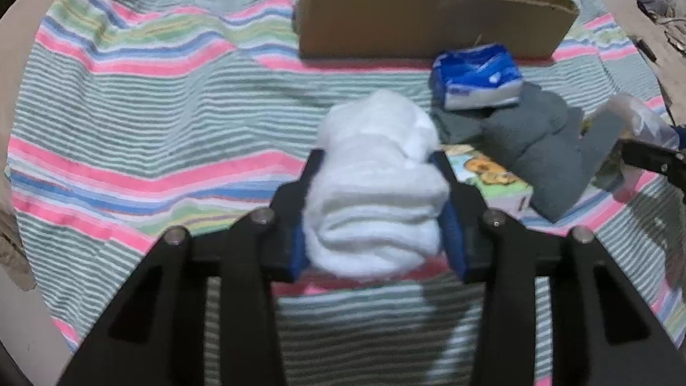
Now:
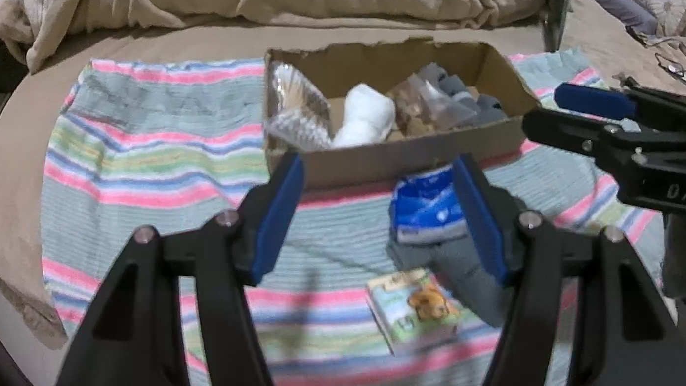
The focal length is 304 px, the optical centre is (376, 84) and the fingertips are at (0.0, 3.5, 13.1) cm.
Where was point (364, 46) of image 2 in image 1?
out of view
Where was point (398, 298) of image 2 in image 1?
[456, 163]
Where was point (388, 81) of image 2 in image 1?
out of view
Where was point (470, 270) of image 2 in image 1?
[525, 145]
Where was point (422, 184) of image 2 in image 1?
[467, 55]
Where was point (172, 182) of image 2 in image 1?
[181, 48]
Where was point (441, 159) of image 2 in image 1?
[483, 38]
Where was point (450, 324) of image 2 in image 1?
[517, 194]
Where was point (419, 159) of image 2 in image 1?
[464, 29]
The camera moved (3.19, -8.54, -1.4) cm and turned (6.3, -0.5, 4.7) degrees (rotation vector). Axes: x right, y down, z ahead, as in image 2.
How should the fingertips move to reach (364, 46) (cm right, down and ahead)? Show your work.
Match in image 1: out of view, so can't triangulate
Estimated depth ≈ 30.9 cm
Right of the camera = (x − centre x) × depth ÷ focal length = (364 − 376) × 30.9 ÷ 304 = -1.2 cm
Down from the camera = (y − centre y) × depth ÷ focal length = (46 − 84) × 30.9 ÷ 304 = -3.9 cm
Offset = (right, down, depth) − fingertips = (-1.2, -3.9, 30.9) − (0.0, 3.5, 13.1) = (-1.2, -7.4, 17.8) cm
If I closed now, would that point be between the fingertips? no
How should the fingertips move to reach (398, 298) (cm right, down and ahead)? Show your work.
Match in image 1: (456, 163)
Lens distortion: too large to triangulate
Estimated depth ≈ 16.3 cm
Right of the camera ≈ 1.5 cm
Down from the camera ≈ 14.1 cm
Offset = (right, down, depth) − fingertips = (1.5, 14.1, 16.3) − (0.0, 3.5, 13.1) = (1.5, 10.6, 3.2) cm
If I closed now, would that point be between the fingertips? no
